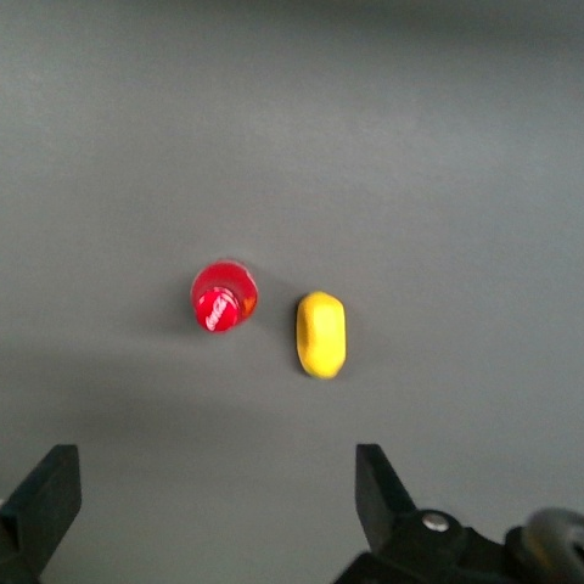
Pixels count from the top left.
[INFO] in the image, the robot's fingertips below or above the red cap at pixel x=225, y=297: below
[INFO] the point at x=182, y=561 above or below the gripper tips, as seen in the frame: below
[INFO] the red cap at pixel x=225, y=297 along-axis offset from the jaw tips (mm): 142
